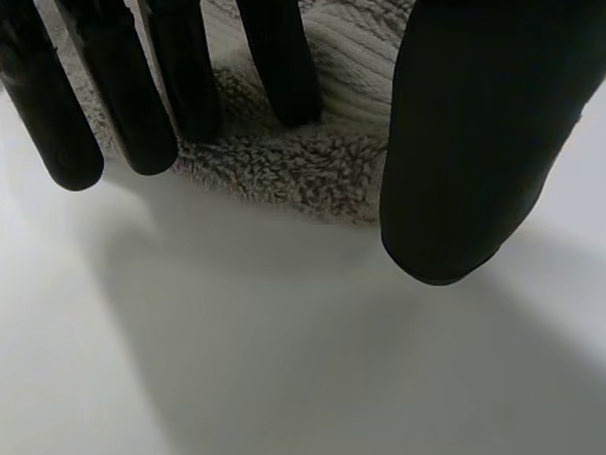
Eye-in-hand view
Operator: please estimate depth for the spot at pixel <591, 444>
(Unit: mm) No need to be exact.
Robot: 136
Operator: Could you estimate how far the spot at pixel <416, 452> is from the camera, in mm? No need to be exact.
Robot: 141
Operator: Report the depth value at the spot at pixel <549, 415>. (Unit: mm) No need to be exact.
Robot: 141
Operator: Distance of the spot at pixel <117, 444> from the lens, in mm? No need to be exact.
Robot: 159
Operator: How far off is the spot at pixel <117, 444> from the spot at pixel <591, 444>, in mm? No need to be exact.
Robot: 126
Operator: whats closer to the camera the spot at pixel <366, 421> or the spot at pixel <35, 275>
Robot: spot at pixel <366, 421>
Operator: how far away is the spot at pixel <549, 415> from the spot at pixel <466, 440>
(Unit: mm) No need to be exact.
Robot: 21
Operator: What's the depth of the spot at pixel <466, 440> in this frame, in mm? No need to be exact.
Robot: 141
